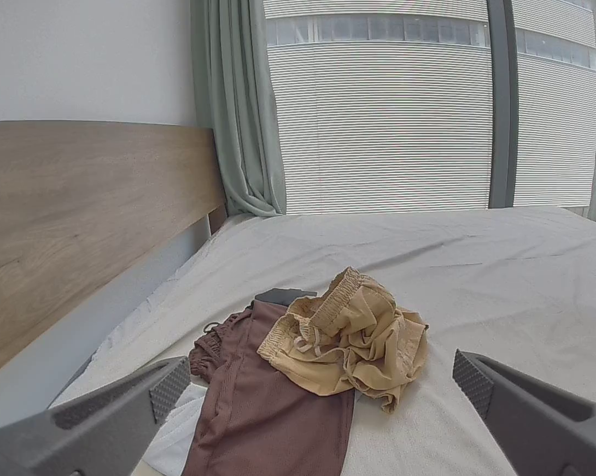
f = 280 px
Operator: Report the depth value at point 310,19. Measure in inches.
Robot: Depth: 49.2 in.
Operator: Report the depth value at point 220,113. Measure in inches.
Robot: Depth: 49.7 in.
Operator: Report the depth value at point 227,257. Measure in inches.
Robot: Depth: 38.7 in.
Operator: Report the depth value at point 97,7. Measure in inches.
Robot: Depth: 21.6 in.
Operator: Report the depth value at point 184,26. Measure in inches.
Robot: Depth: 42.5 in.
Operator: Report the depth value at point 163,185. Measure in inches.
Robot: Depth: 35.9 in.
